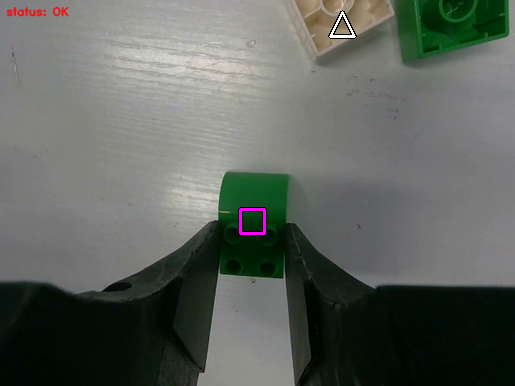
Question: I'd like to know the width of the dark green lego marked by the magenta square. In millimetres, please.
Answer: Around 28 millimetres.

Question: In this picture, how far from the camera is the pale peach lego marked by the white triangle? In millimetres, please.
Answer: Around 120 millimetres.

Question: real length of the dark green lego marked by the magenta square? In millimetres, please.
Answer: Around 46 millimetres.

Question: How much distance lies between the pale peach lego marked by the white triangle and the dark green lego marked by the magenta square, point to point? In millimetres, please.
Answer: Around 85 millimetres.

